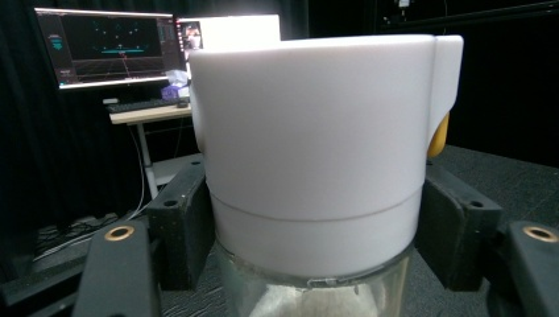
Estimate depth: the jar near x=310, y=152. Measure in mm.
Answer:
Roughly 52 mm from the viewpoint.
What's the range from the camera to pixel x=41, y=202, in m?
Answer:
1.614 m.
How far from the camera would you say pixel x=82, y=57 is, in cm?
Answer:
Depth: 136.6 cm.
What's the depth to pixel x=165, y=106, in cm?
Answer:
Somewhere near 143.6 cm.
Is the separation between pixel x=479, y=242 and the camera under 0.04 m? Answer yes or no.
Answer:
no
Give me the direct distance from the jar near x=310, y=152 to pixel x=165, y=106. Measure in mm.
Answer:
I get 1522 mm.
